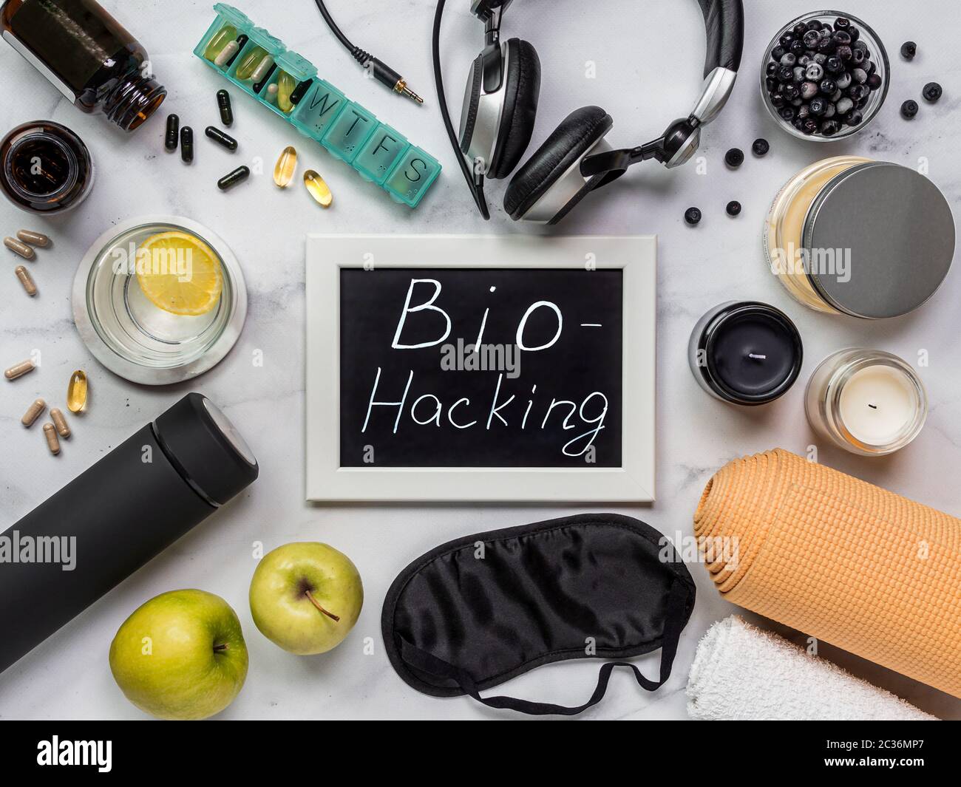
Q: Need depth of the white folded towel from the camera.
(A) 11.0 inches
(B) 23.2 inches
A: (B)
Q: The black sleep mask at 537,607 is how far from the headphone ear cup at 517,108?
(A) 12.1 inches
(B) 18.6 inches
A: (A)
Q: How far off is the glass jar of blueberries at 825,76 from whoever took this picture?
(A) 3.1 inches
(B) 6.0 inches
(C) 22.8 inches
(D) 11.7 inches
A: (C)
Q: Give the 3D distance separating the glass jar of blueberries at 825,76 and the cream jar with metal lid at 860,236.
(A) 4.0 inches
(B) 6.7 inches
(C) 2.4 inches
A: (A)
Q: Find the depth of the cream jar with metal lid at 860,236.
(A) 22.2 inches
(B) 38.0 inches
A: (A)
